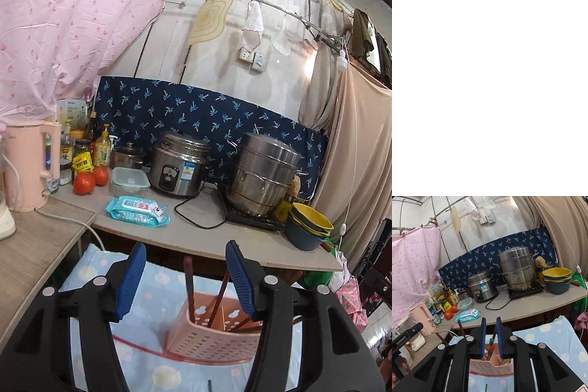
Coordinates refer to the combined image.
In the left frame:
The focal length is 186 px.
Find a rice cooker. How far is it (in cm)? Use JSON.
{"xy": [181, 164], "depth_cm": 73.5}
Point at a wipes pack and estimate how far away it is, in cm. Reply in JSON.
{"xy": [138, 211], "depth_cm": 55.3}
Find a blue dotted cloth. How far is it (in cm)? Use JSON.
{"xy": [151, 289], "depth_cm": 36.8}
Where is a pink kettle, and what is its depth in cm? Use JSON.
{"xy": [30, 169], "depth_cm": 35.8}
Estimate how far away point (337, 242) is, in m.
1.02
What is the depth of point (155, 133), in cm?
99.0
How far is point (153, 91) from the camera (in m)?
0.88
